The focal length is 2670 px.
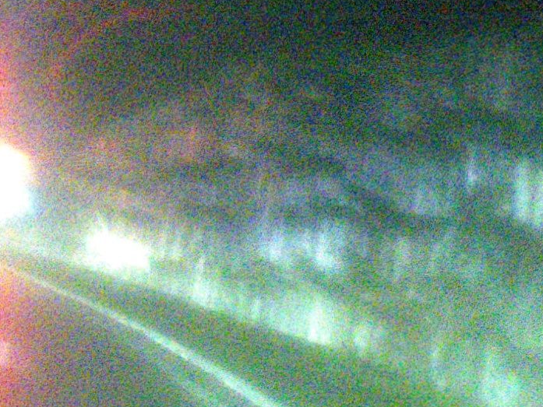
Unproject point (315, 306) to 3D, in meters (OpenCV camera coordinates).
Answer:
(0.43, 1.00, 26.26)

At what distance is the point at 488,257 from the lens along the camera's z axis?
18.6m

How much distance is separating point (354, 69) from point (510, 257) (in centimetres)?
901

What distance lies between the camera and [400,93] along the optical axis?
77.6ft

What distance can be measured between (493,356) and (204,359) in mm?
8250

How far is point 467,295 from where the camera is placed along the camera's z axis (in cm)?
1906

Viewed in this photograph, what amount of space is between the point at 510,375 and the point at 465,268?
239 centimetres

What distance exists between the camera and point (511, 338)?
16983 mm

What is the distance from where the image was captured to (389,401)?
59.5ft

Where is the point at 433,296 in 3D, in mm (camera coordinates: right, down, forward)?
(1283, 731, 21374)

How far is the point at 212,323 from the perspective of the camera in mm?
29246

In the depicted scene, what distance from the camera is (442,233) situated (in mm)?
20922

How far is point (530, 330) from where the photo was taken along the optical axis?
17.0 meters

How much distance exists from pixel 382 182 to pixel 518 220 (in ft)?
19.6

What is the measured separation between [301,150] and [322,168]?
1.83 meters

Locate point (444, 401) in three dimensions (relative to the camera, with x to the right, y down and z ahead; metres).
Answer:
(1.16, 1.33, 18.10)

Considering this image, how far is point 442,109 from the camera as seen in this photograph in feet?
70.9
